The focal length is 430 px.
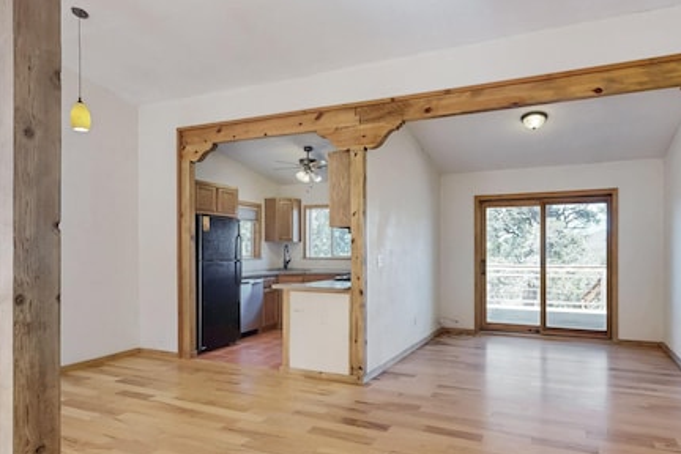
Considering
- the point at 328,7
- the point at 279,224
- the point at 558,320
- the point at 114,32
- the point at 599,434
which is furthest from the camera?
the point at 279,224

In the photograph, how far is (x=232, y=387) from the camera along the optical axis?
3824 millimetres

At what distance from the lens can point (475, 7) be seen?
3.01 metres

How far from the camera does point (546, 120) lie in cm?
458

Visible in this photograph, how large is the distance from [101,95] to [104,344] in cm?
267

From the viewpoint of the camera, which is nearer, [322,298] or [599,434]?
[599,434]

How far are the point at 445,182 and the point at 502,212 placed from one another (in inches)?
37.1

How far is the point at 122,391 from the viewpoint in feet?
12.3

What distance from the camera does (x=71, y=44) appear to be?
161 inches

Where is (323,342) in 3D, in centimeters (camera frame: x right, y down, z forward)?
(-14, 111, 408)

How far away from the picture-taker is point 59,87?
143 centimetres

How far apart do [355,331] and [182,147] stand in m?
2.85

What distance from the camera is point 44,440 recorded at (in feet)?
4.49

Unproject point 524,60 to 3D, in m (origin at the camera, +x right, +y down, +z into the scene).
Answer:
(1.42, -1.27, 3.28)

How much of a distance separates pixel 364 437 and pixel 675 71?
3230 mm

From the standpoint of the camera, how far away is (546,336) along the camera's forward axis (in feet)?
18.7

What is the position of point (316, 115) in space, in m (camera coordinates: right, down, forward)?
(-0.22, -1.05, 4.17)

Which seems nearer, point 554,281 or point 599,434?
point 599,434

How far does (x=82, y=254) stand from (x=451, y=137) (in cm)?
430

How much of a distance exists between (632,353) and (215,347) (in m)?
4.93

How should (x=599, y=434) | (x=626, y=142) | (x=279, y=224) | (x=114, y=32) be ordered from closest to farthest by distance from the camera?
(x=599, y=434) < (x=114, y=32) < (x=626, y=142) < (x=279, y=224)

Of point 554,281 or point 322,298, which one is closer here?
point 322,298

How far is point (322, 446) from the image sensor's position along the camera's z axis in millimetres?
2581
